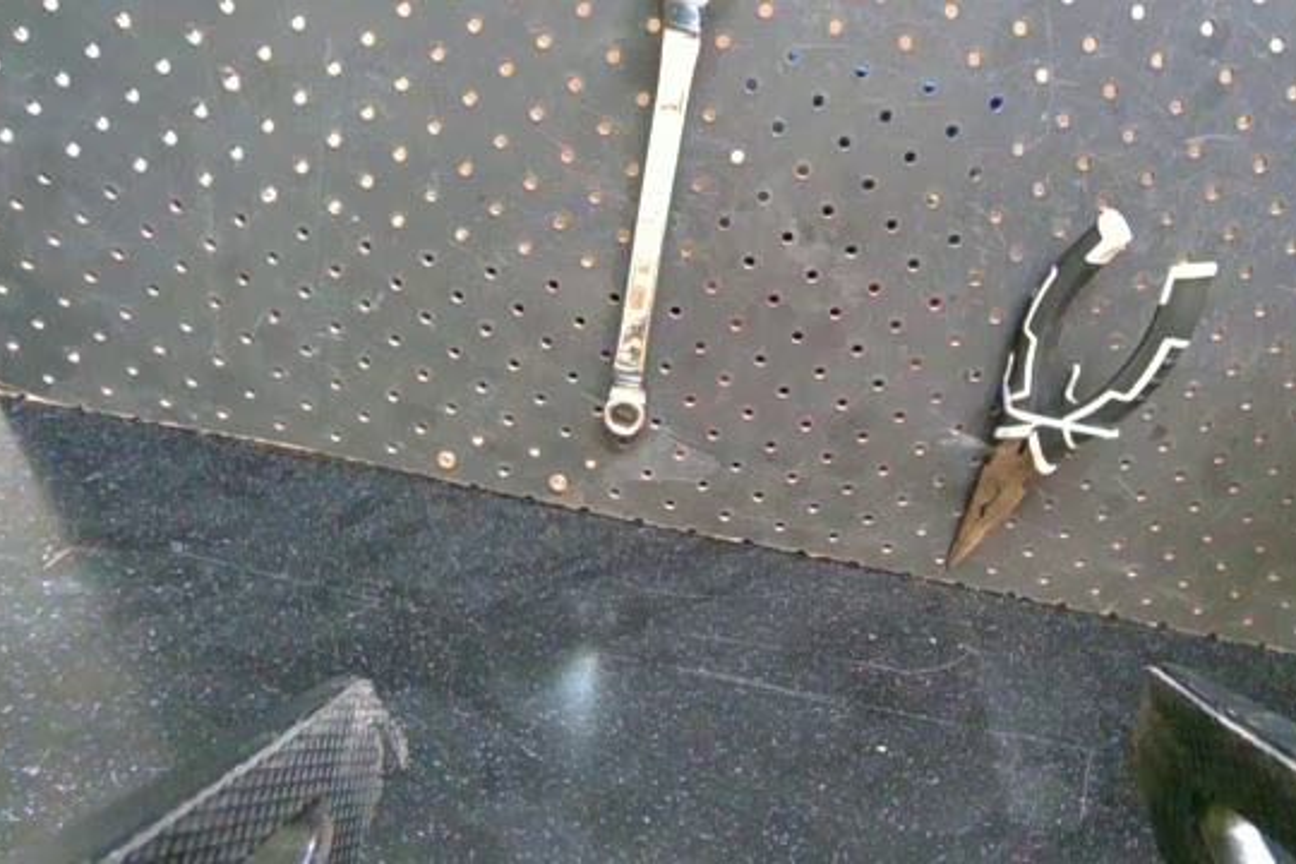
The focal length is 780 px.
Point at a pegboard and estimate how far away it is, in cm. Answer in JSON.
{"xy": [313, 195], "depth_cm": 31.5}
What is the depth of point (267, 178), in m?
0.313
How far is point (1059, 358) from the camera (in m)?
0.330
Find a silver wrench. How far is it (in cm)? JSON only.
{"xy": [675, 34], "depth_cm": 27.3}
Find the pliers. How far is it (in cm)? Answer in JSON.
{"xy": [1054, 421], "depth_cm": 31.1}
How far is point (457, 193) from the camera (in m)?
0.312
